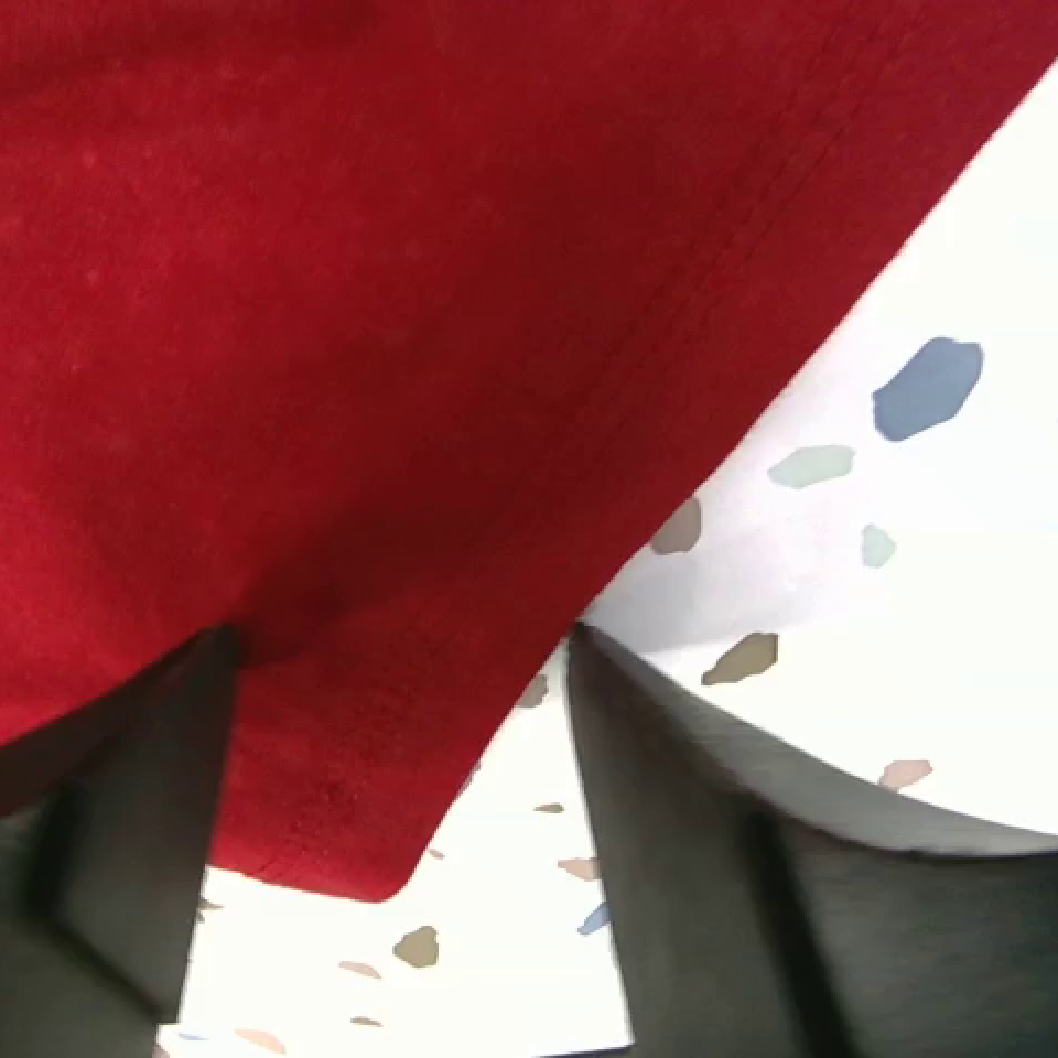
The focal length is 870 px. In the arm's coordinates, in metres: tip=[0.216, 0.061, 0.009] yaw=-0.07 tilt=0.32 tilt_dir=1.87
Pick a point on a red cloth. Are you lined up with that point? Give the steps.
Red cloth: at (117, 325)
Where the gripper would land: (399, 646)
Offset right in the picture ≈ -0.039 m
Offset up in the picture ≈ 0.056 m
Picture right, in the arm's axes = (cos(yaw), sin(yaw)) = (cos(-0.07), sin(-0.07)) = (0.998, -0.070)
Picture up, in the arm's axes = (-sin(yaw), cos(yaw)) = (0.070, 0.998)
Move = offset right × picture right + offset up × picture up = -0.039 × (0.998, -0.070) + 0.056 × (0.070, 0.998) = (-0.035, 0.059) m
Goal = tip + move = (0.216, 0.061) + (-0.035, 0.059) = (0.181, 0.120) m
Length of the move = √((-0.035)² + 0.059²) = 0.069 m
Lined up (within 0.02 m)? 0.069 ≥ 0.02, so no
